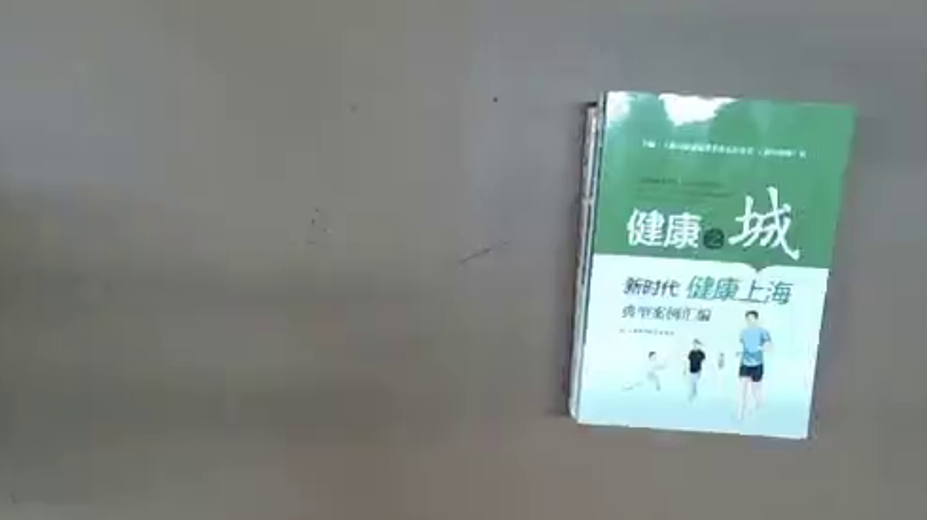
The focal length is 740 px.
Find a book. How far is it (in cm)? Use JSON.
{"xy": [708, 191], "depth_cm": 51.5}
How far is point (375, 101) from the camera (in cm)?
54.4
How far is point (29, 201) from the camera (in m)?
0.556
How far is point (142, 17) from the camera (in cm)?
53.3
